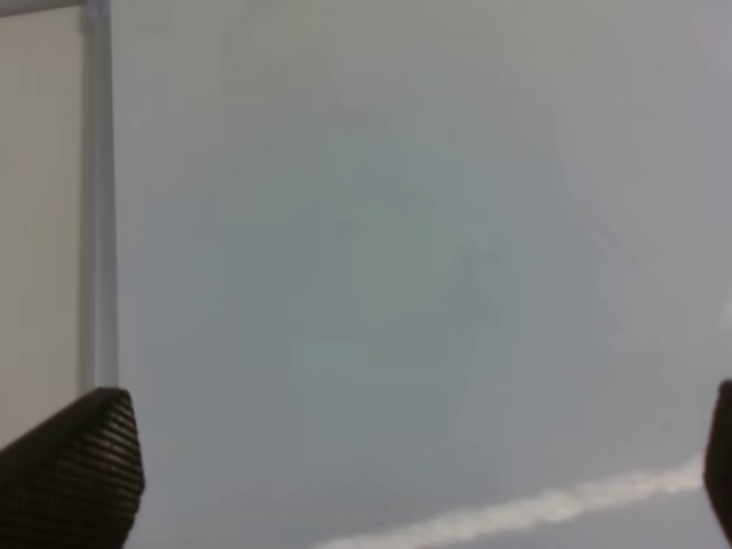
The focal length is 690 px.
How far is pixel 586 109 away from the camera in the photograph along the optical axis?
0.48 meters

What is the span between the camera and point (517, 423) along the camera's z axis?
1.294 feet

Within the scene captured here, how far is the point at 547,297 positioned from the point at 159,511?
254mm

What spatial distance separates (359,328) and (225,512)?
0.417 feet

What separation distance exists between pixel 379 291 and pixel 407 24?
21.5cm

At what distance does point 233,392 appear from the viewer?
40.7 cm

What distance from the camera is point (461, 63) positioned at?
1.638 ft

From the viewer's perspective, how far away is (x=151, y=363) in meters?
0.42

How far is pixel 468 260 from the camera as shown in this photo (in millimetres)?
436

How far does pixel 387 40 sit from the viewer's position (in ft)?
1.68

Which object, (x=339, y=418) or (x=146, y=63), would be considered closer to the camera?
(x=339, y=418)

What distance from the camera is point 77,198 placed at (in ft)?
1.54

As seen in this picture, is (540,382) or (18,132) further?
(18,132)

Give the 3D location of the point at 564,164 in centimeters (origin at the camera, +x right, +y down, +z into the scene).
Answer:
(12.7, -7.6, 46.1)

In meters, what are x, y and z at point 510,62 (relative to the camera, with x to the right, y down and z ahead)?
(0.099, -0.154, 0.498)

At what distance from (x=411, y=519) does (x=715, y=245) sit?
0.25m

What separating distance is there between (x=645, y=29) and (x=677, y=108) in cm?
7.2

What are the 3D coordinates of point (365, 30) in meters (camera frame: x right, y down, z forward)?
(-0.005, -0.184, 0.515)

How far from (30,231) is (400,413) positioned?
272mm

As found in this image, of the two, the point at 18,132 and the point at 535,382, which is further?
the point at 18,132

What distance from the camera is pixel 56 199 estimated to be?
47.0 centimetres
